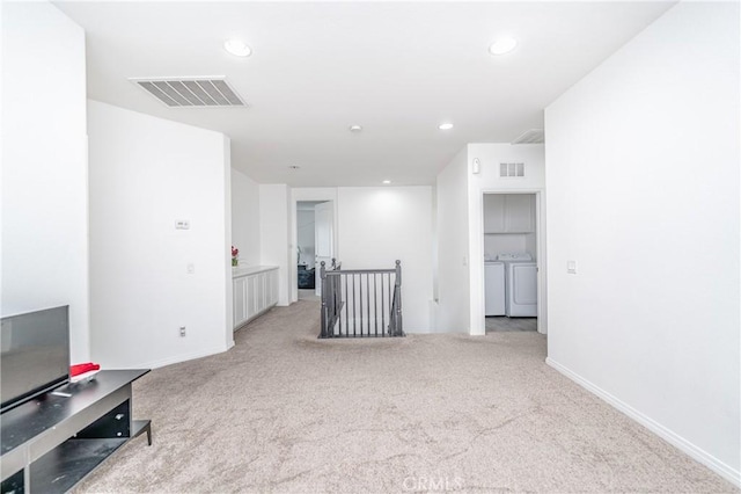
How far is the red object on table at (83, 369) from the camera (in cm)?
175.1
